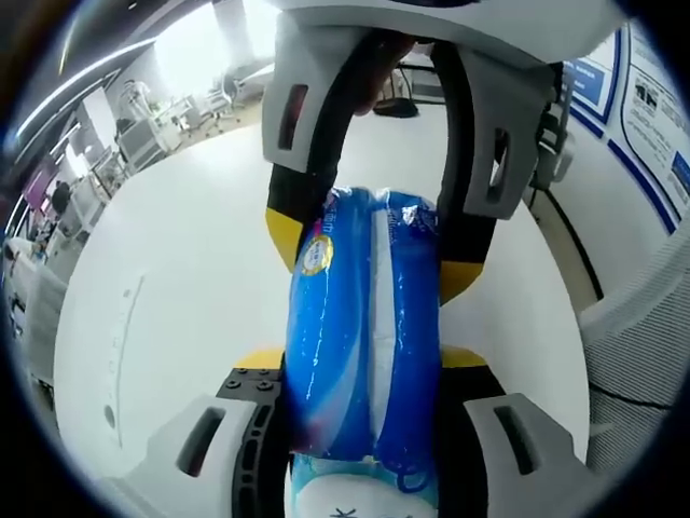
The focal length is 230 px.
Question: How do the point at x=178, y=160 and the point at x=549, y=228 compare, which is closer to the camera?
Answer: the point at x=178, y=160

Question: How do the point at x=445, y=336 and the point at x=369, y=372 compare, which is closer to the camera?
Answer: the point at x=369, y=372

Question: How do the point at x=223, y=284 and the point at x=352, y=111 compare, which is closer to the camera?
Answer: the point at x=352, y=111

